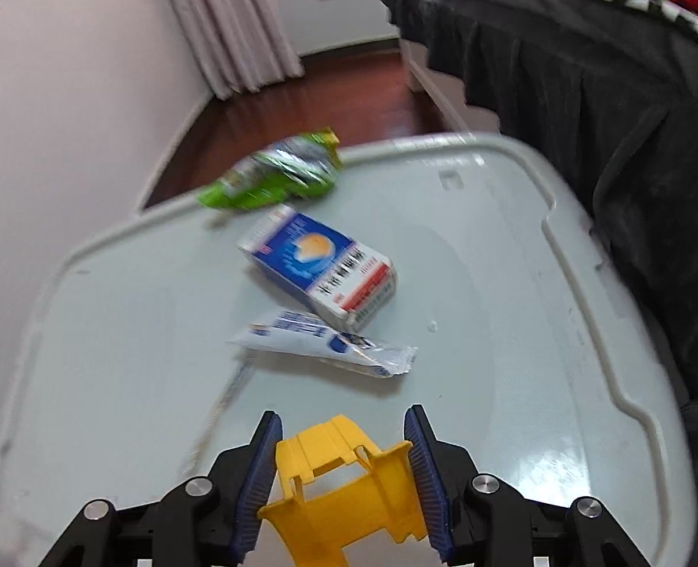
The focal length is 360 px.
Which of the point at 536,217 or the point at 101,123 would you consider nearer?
the point at 536,217

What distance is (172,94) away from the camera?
123.7 cm

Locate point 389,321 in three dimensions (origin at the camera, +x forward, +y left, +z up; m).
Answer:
(0.232, -0.026, -0.025)

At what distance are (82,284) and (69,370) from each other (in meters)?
0.12

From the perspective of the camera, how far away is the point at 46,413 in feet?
0.81

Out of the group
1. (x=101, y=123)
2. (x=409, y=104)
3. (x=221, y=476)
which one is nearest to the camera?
(x=221, y=476)

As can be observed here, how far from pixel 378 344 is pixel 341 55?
75.64 inches

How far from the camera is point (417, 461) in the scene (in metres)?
0.09

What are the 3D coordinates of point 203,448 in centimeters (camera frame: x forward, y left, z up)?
(20.2, 9.7, -10.6)

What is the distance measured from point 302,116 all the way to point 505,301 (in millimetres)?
1298

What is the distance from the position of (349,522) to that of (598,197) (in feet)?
0.86

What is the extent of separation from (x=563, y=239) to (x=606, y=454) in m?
0.16

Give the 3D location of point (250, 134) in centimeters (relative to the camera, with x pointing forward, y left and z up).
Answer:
(130.6, 38.8, 61.0)

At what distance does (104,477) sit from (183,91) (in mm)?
1629

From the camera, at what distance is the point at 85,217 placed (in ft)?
2.44

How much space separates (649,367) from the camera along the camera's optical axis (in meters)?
0.16

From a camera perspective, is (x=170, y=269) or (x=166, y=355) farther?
(x=170, y=269)

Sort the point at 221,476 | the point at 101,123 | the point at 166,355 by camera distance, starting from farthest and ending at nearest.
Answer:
the point at 101,123 → the point at 166,355 → the point at 221,476

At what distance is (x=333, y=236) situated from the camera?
24.7 centimetres

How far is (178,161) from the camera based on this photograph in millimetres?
1233

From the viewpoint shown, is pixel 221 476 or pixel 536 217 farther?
pixel 536 217

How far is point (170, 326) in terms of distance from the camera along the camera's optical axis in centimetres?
27.4

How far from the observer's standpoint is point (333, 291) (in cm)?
21.9
